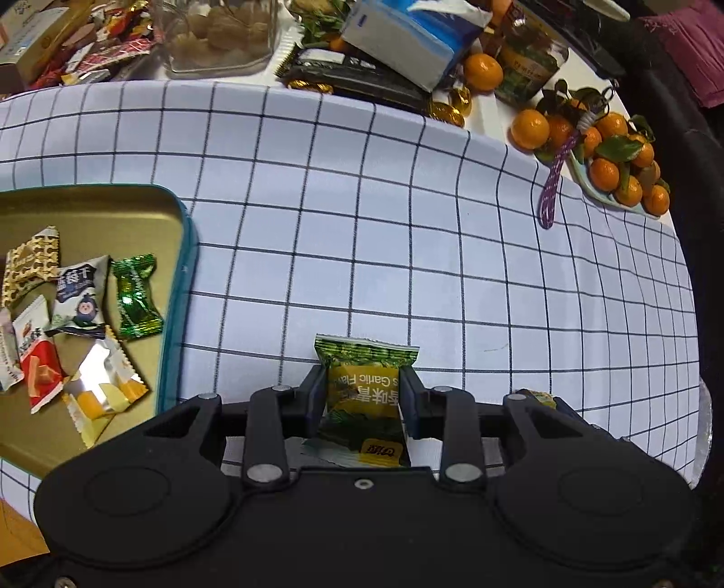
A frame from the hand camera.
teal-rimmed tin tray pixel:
x=179, y=290
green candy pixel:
x=135, y=296
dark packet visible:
1
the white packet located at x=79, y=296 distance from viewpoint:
16.4 cm
